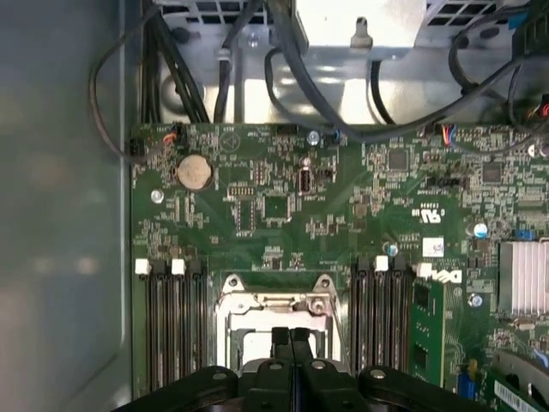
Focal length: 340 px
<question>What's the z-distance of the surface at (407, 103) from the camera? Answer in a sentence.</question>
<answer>The surface at (407, 103) has a depth from the camera of 21.8cm.</answer>
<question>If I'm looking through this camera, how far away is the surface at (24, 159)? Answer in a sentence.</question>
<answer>The z-distance from the camera to the surface at (24, 159) is 11.9cm.</answer>
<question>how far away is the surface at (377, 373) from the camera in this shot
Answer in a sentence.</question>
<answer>From the lens, the surface at (377, 373) is about 10.7cm away.</answer>
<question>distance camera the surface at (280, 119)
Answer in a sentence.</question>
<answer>From the viewpoint of this photo, the surface at (280, 119) is 21.9cm away.</answer>
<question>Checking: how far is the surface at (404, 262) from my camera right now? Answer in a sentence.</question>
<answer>The picture puts the surface at (404, 262) at a depth of 19.0cm.</answer>
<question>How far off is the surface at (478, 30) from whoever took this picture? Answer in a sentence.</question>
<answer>Relative to the camera, the surface at (478, 30) sits at a depth of 21.5cm.</answer>
